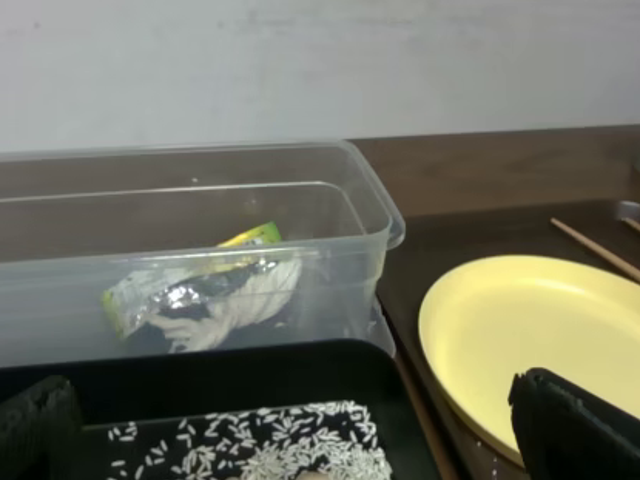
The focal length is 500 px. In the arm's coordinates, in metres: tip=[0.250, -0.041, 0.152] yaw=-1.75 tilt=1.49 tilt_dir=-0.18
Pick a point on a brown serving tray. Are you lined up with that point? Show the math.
Brown serving tray: pixel (451, 238)
Spot straight below the gripper: below the image
Error right in the image ≈ 0.142 m
Error up in the image ≈ 0.295 m
Image right, in the arm's axes = (cos(yaw), sin(yaw)) = (cos(-1.75), sin(-1.75)) = (-0.178, -0.984)
Image up, in the arm's axes = (-sin(yaw), cos(yaw)) = (0.984, -0.178)
Move = error right × image right + error up × image up = 0.142 × (-0.178, -0.984) + 0.295 × (0.984, -0.178) = (0.265, -0.192) m
Target = tip + move = (0.250, -0.041) + (0.265, -0.192) = (0.515, -0.233) m
Distance to move = √(0.265² + (-0.192)²) = 0.327 m
Lined up (within 0.02 m)? 0.327 ≥ 0.02, so no
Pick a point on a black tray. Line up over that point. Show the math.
Black tray: pixel (153, 391)
Spot straight below the gripper: below the image
Error right in the image ≈ -0.067 m
Error up in the image ≈ 0.116 m
Image right, in the arm's axes = (cos(yaw), sin(yaw)) = (cos(-1.75), sin(-1.75)) = (-0.178, -0.984)
Image up, in the arm's axes = (-sin(yaw), cos(yaw)) = (0.984, -0.178)
Move = error right × image right + error up × image up = -0.067 × (-0.178, -0.984) + 0.116 × (0.984, -0.178) = (0.126, 0.045) m
Target = tip + move = (0.250, -0.041) + (0.126, 0.045) = (0.376, 0.004) m
Distance to move = √(0.126² + 0.045²) = 0.134 m
Lined up to begin with (within 0.02 m)? 0.134 ≥ 0.02, so no
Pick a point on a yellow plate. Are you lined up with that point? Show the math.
Yellow plate: pixel (523, 312)
Spot straight below the gripper: below the image
Error right in the image ≈ 0.168 m
Error up in the image ≈ 0.202 m
Image right, in the arm's axes = (cos(yaw), sin(yaw)) = (cos(-1.75), sin(-1.75)) = (-0.178, -0.984)
Image up, in the arm's axes = (-sin(yaw), cos(yaw)) = (0.984, -0.178)
Move = error right × image right + error up × image up = 0.168 × (-0.178, -0.984) + 0.202 × (0.984, -0.178) = (0.169, -0.201) m
Target = tip + move = (0.250, -0.041) + (0.169, -0.201) = (0.419, -0.242) m
Distance to move = √(0.169² + (-0.201)²) = 0.263 m
Lined up (within 0.02 m)? 0.263 ≥ 0.02, so no
